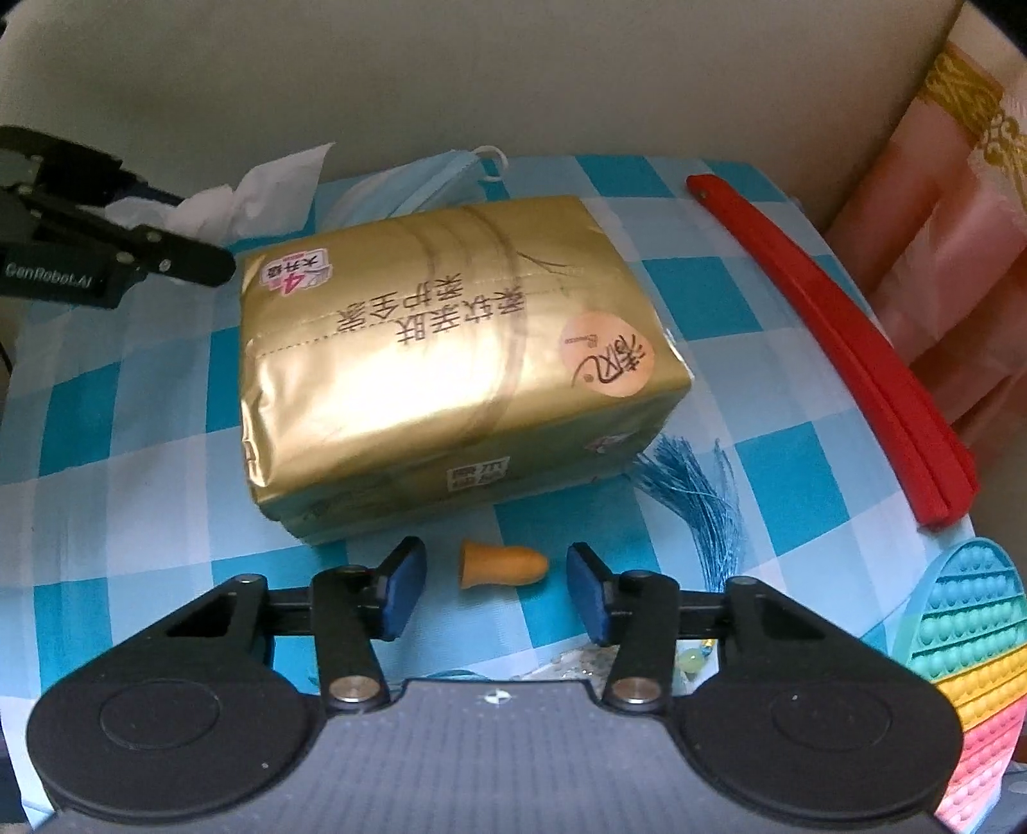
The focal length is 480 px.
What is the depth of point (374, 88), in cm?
21.0
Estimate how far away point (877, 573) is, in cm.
17.9
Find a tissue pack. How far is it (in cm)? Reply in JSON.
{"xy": [443, 360], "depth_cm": 13.1}
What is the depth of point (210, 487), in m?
0.171
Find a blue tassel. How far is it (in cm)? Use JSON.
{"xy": [697, 488], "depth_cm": 18.7}
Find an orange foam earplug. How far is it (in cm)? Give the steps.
Pixel: (501, 563)
Endpoints: (460, 564), (549, 569)
Span in pixels = sqrt((549 - 460)^2 + (569 - 564)^2) = 89 px
Physical span: about 3.1 cm
Distance from the camera = focal length * physical span / span in pixels = 480 * 3.1 / 89 = 16.7 cm
